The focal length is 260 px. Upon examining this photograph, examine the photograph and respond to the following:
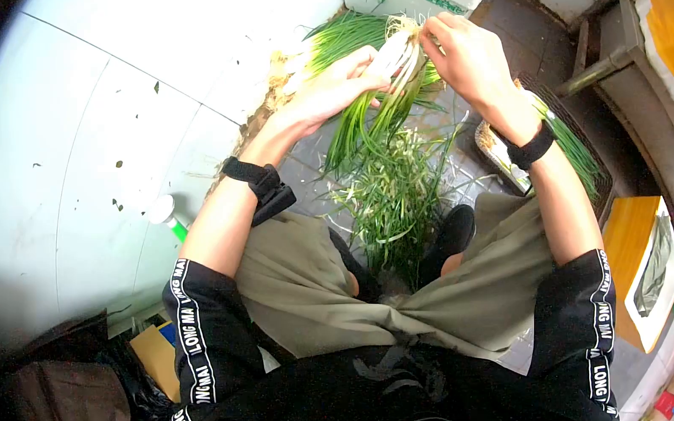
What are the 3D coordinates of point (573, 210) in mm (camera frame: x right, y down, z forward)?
(255, -2, 194)

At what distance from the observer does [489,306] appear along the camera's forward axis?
0.353 metres

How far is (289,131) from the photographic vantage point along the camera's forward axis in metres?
0.268

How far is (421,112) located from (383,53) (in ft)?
1.772

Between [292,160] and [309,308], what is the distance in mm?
549

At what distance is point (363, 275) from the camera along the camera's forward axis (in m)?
0.776

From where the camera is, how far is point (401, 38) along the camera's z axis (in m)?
0.262

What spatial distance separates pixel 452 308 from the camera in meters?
0.378

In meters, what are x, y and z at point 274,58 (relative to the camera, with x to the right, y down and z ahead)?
(-0.194, -0.449, 0.659)

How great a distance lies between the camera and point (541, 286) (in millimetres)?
262

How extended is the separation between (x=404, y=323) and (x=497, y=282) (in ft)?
0.549

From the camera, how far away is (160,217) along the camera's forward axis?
0.514 metres

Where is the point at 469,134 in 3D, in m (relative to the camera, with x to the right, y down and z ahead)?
(0.430, -0.254, 0.745)

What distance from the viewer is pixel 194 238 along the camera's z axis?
0.850 feet

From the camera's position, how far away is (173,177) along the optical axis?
593 millimetres

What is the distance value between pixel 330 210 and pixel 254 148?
53.4cm
